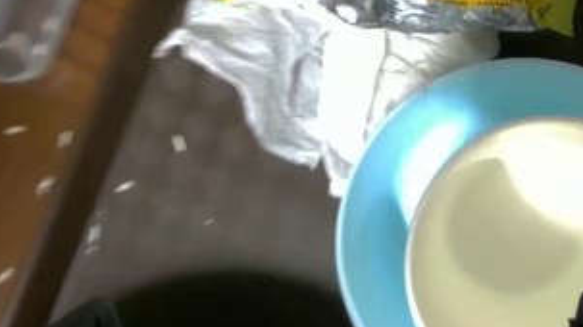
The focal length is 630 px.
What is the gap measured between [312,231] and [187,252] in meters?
0.054

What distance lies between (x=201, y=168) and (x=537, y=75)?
0.141 metres

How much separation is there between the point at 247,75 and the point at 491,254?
0.113m

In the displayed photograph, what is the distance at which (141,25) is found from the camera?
0.898 ft

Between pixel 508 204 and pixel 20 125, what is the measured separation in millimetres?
213

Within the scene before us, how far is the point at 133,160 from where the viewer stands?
0.903 ft

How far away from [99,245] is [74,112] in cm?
6.0

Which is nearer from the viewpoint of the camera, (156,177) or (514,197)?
(514,197)

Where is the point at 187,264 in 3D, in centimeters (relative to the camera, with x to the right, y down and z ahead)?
(-4.3, 4.2, 27.0)

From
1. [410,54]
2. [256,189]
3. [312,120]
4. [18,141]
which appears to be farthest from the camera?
[18,141]

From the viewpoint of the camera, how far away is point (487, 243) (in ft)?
0.764

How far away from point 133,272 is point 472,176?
0.485 feet

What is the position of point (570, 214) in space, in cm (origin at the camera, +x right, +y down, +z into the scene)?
(10.2, 1.9, 22.3)

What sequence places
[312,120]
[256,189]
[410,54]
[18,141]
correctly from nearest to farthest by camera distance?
[410,54], [312,120], [256,189], [18,141]

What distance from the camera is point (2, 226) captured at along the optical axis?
11.45 inches

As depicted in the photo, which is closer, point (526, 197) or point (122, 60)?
point (526, 197)

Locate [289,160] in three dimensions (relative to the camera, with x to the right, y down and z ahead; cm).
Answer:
(0.0, -0.2, 26.1)

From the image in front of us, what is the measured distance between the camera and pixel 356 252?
21.3 cm

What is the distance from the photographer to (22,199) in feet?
0.948

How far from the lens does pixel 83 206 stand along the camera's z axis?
0.920ft

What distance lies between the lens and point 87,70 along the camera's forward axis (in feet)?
0.924

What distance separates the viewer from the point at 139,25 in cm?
27.4
